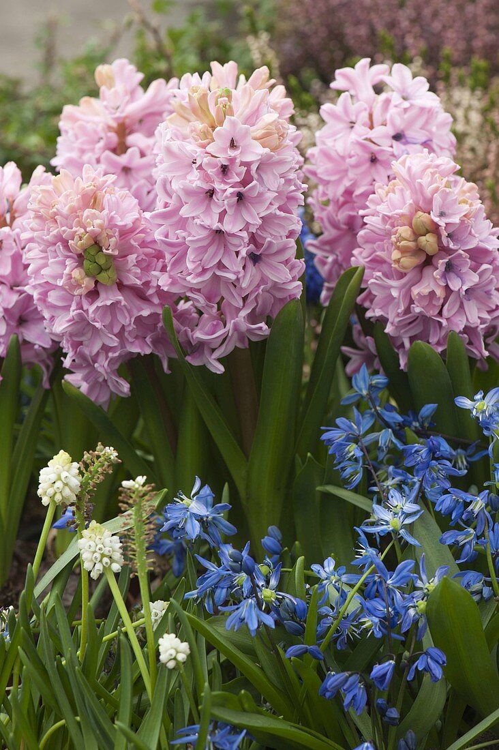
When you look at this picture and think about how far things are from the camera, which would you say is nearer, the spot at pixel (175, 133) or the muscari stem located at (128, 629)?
muscari stem located at (128, 629)
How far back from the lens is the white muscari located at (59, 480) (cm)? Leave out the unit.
49.1
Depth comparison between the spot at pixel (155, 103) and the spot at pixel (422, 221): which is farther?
spot at pixel (155, 103)
